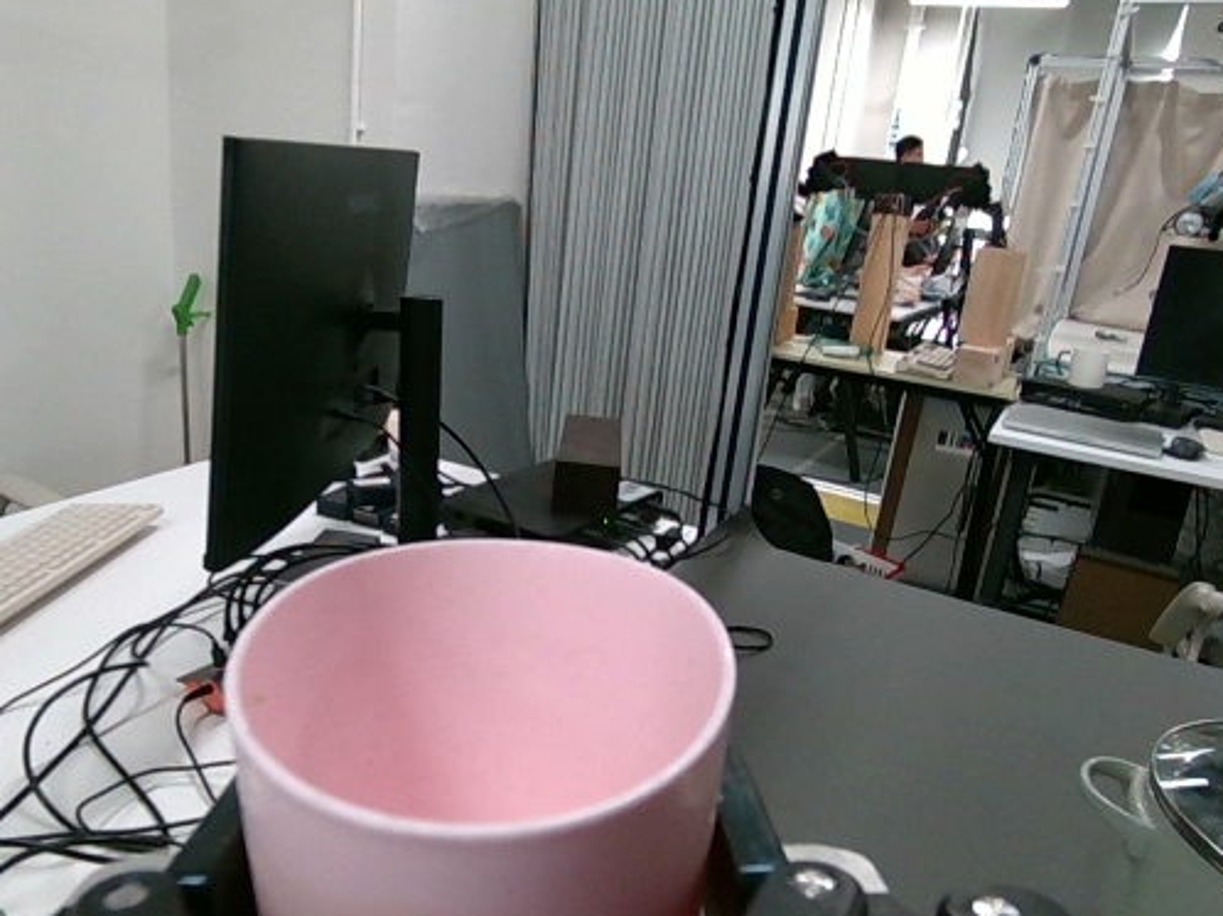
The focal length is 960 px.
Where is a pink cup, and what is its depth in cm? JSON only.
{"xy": [477, 720], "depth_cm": 16.3}
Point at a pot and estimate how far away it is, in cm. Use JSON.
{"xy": [1219, 897], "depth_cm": 50.3}
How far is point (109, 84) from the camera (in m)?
2.26
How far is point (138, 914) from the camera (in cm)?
10.8
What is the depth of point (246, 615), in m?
0.87
